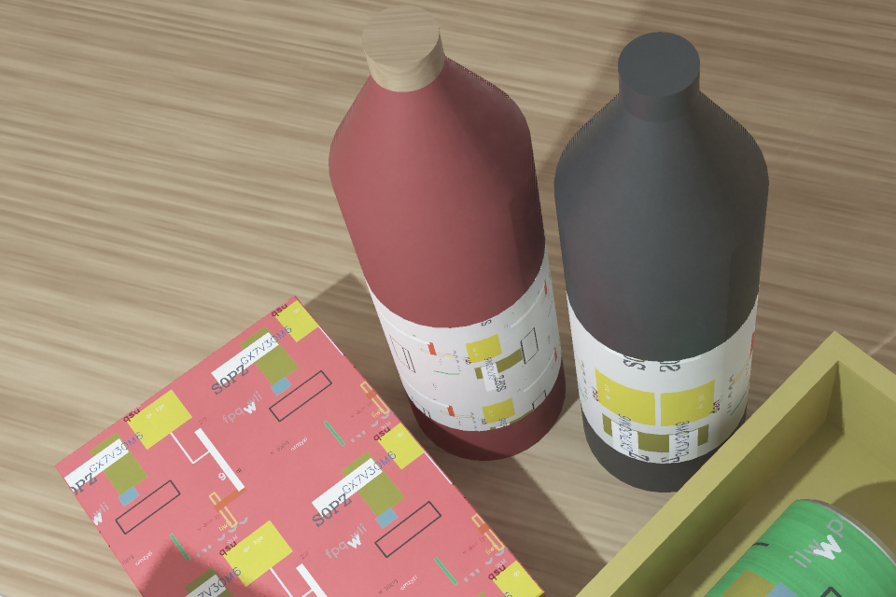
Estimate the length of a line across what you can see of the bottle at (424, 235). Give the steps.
Physical span ≈ 8.4 cm
Edge pixels: (353, 246), (541, 219)
Span in pixels = √((541 − 353)² + (246 − 219)²) = 190 px
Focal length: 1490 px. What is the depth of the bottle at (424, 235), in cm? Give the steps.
Distance = focal length × physical span ÷ span in pixels = 1490 × 8.4 ÷ 190 = 65.9 cm
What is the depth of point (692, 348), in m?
0.652
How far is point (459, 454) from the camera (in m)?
0.817
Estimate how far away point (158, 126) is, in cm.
96.2
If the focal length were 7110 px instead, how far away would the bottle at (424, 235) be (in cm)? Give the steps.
Distance = focal length × physical span ÷ span in pixels = 7110 × 8.4 ÷ 190 = 314.3 cm
